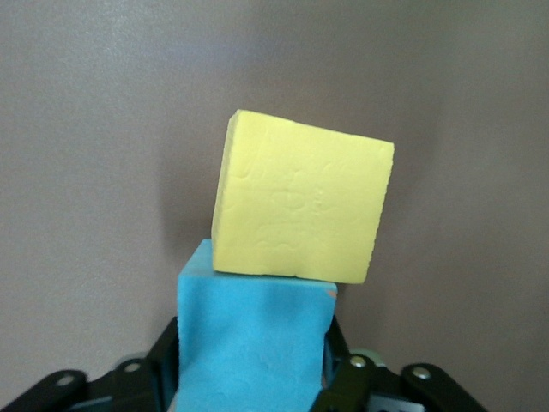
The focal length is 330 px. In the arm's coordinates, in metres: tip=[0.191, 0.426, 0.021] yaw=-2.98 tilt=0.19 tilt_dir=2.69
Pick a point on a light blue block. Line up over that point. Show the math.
Light blue block: pixel (254, 348)
Going straight down, the gripper lands at: (254, 328)
Gap right in the picture ≈ -0.004 m
Gap up in the picture ≈ 0.013 m (measured in the arm's xy plane; from this camera angle, the point appears below the landing spot)
Picture right, in the arm's axes = (cos(yaw), sin(yaw)) = (cos(-2.98), sin(-2.98)) = (-0.987, -0.161)
Picture up, in the arm's axes = (-sin(yaw), cos(yaw)) = (0.161, -0.987)
Move = gap right × picture right + gap up × picture up = -0.004 × (-0.987, -0.161) + 0.013 × (0.161, -0.987) = (0.006, -0.012) m
Goal = tip + move = (0.191, 0.426) + (0.006, -0.012) = (0.197, 0.414) m
Distance to move = √(0.006² + (-0.012)²) = 0.013 m
Lined up before the move (within 0.02 m)? 0.013 < 0.02, so yes
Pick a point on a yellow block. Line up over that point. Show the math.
Yellow block: pixel (299, 205)
Going straight down, the gripper lands at: (254, 328)
Gap right in the picture ≈ 0.015 m
Gap up in the picture ≈ 0.067 m
Picture right, in the arm's axes = (cos(yaw), sin(yaw)) = (cos(-2.98), sin(-2.98)) = (-0.987, -0.161)
Picture up, in the arm's axes = (-sin(yaw), cos(yaw)) = (0.161, -0.987)
Move = gap right × picture right + gap up × picture up = 0.015 × (-0.987, -0.161) + 0.067 × (0.161, -0.987) = (-0.004, -0.069) m
Goal = tip + move = (0.191, 0.426) + (-0.004, -0.069) = (0.187, 0.357) m
Distance to move = √((-0.004)² + (-0.069)²) = 0.069 m
Lined up before the move (within 0.02 m)? 0.069 ≥ 0.02, so no
